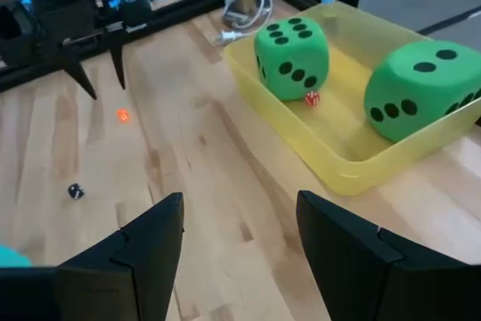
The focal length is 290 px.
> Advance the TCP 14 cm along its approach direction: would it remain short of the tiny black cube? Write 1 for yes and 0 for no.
1
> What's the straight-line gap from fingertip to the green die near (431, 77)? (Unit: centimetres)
25.0
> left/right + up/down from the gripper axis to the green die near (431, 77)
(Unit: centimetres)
17.8 to the right and 3.4 up
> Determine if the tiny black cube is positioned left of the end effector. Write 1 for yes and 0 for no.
1
